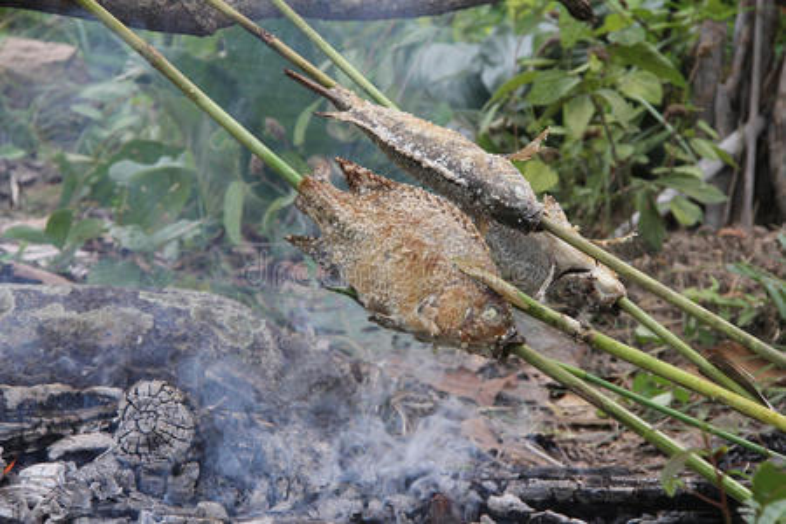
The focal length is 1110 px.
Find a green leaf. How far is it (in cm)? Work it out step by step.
Location: (650, 62)
Edges: (617, 44), (683, 79)
Apparent span = √((683 - 617)² + (79 - 44)²) = 75 px
Real span ≈ 8.9 cm
Depth = focal length · real span / apparent span = 1110 · 8.9 / 75 = 131.7 cm
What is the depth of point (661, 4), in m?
1.629
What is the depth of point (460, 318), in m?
0.668
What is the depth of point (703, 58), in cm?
160.9
